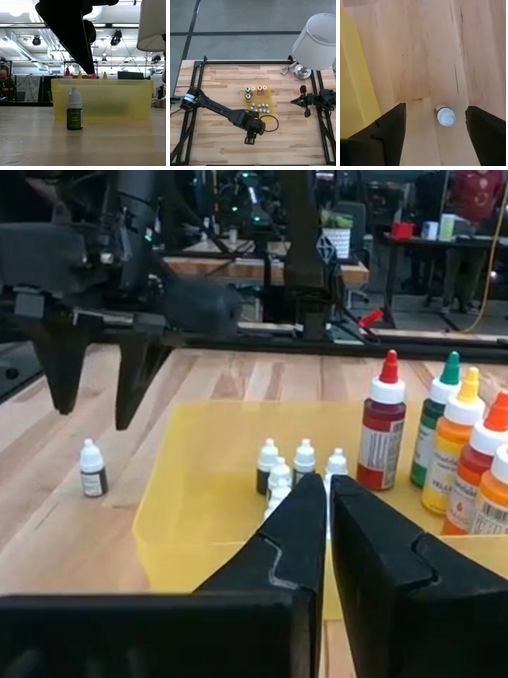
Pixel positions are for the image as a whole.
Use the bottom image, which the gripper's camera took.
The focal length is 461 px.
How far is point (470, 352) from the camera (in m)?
0.756
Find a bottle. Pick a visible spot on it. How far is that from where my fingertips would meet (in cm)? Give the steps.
Where the fingertips would meet: pixel (334, 500), depth: about 10.9 cm
Bottle: pixel (92, 471), depth: about 36.7 cm
Ahead = object depth - fingertip depth = 36.7 - 10.9 = 25.8 cm
Right of the fingertips: about -16.9 cm
Down from the fingertips: about 2.1 cm
Straight-line distance = sqrt(ahead^2 + right^2 + down^2) = sqrt(25.8^2 + (-16.9)^2 + 2.1^2) = 30.9 cm
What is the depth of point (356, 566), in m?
0.084
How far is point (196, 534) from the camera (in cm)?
34.0
